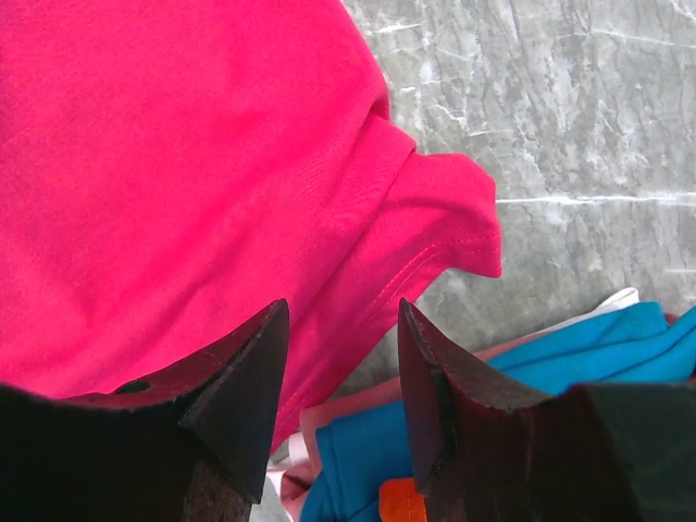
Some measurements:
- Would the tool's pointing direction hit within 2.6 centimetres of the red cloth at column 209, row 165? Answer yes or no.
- No
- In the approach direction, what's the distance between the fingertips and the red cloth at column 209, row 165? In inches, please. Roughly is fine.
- ~2 inches
